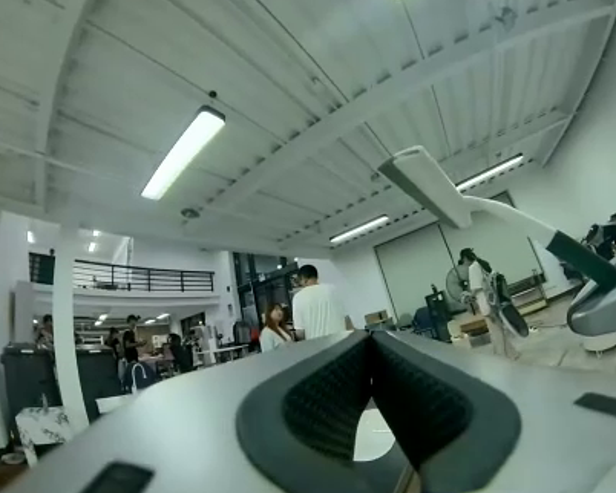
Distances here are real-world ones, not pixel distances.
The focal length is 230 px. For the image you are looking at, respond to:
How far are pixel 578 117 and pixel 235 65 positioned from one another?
464.6 centimetres

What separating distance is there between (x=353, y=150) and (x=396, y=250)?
3.021m

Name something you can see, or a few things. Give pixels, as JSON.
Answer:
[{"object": "squeegee", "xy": [422, 178]}]

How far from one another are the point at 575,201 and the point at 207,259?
8486 mm

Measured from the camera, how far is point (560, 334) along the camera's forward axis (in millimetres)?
1776

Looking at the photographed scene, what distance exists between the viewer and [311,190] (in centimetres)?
317.5

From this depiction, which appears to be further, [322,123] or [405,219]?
[405,219]

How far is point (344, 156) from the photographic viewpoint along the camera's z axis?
2.533 meters

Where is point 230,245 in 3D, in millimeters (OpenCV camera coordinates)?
(-1274, -1, 3908)

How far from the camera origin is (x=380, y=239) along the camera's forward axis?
16.137 ft

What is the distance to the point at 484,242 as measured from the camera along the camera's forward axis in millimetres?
3937

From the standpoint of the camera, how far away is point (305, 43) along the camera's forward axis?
122.3 centimetres

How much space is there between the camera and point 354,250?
205.18 inches

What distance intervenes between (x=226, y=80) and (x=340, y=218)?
308.0cm

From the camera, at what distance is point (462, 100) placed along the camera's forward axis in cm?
175.9

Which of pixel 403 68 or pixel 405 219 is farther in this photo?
pixel 405 219

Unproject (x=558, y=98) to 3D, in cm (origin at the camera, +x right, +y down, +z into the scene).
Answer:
(330.8, -200.7, 157.1)

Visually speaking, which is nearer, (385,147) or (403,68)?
(403,68)
